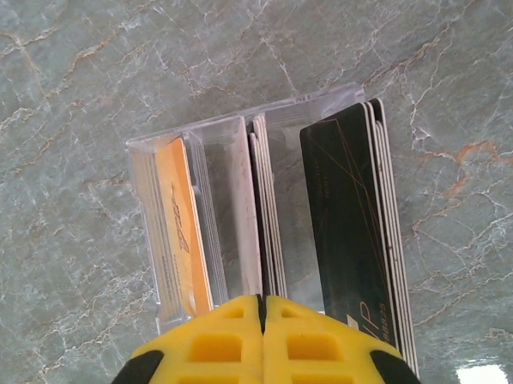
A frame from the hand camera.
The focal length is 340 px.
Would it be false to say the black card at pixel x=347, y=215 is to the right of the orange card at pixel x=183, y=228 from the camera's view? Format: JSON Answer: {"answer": "no"}
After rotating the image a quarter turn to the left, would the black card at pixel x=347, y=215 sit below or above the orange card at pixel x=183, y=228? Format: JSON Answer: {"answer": "above"}
